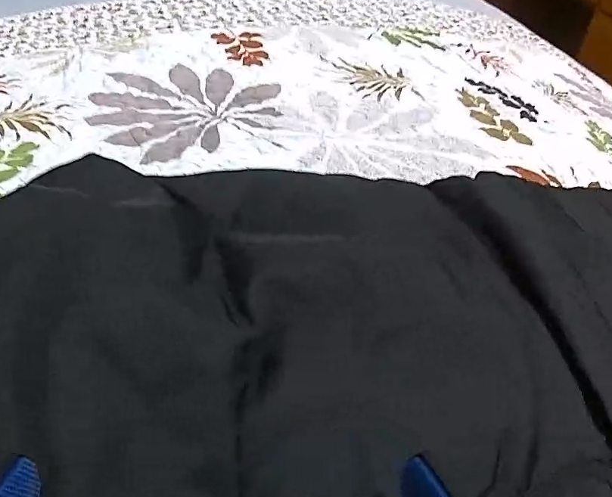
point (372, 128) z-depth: 0.368 meters
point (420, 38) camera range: 0.574 meters
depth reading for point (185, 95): 0.380 meters
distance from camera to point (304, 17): 0.570 meters
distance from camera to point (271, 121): 0.360 meters
